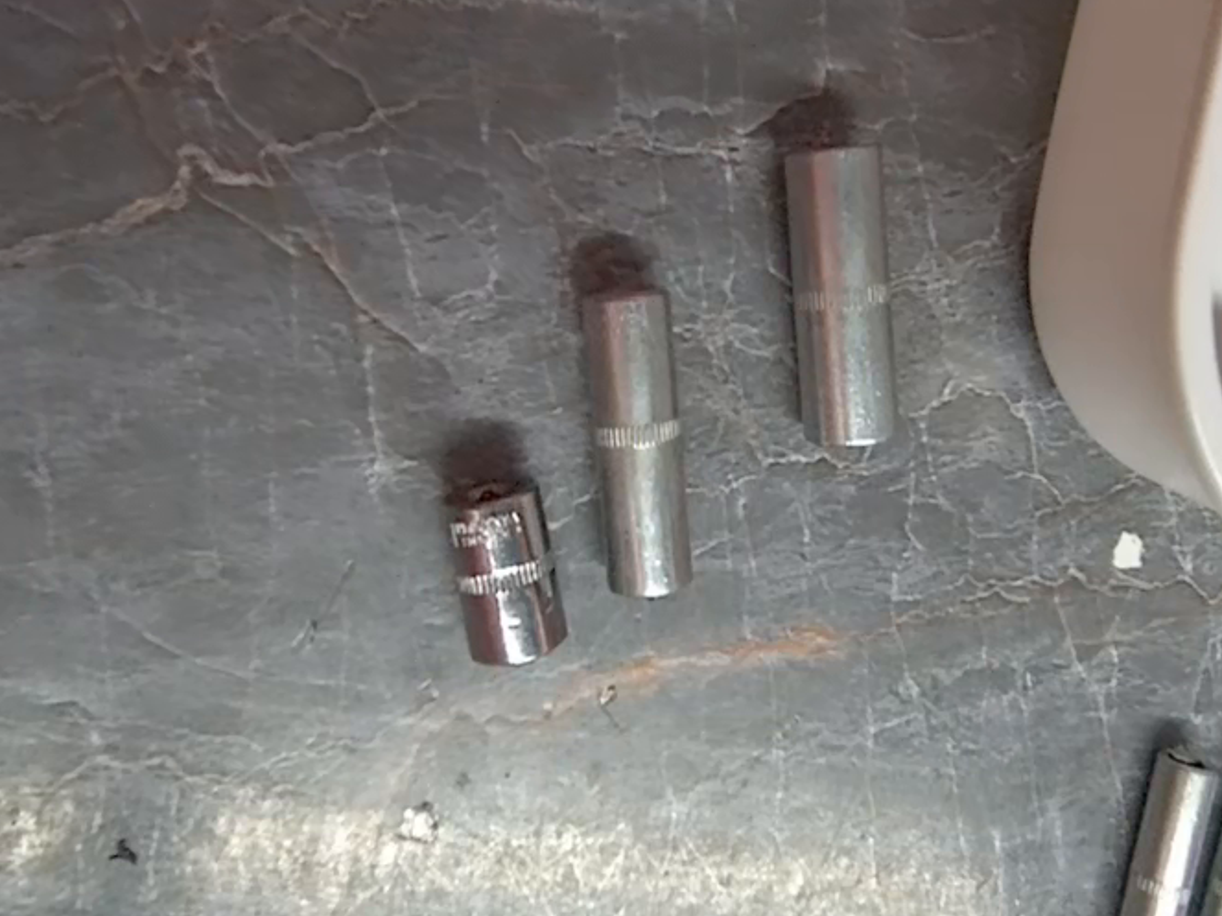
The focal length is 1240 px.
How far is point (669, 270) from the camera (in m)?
0.215
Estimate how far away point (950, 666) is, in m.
0.238
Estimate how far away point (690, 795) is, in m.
0.227
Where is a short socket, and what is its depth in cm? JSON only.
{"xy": [513, 616], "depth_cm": 20.2}
